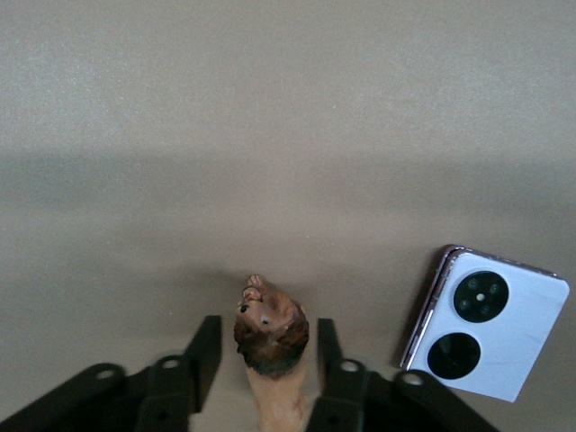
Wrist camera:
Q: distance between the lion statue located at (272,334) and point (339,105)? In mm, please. about 119 millimetres
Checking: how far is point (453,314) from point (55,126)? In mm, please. about 240 millimetres
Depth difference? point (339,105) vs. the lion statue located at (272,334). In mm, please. about 36 millimetres
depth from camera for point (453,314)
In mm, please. about 195 millimetres
